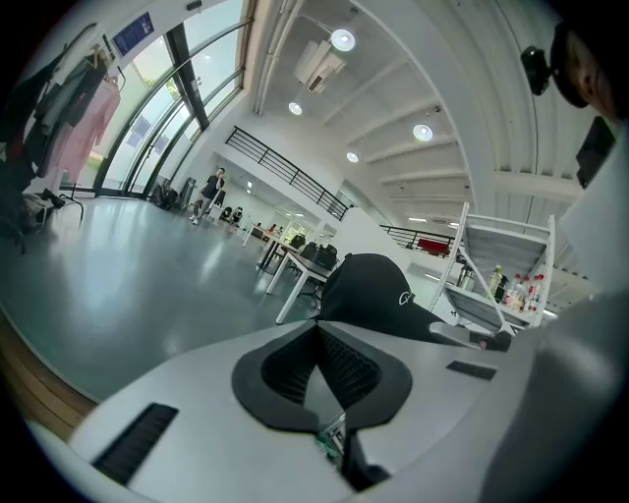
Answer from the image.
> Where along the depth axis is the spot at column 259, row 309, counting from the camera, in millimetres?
1734 millimetres
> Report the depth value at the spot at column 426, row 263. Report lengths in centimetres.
497.8 centimetres
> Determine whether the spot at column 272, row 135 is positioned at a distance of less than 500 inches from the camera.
Yes
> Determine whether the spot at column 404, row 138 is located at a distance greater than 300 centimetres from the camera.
Yes
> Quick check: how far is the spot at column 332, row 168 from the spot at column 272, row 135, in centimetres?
322.2 centimetres
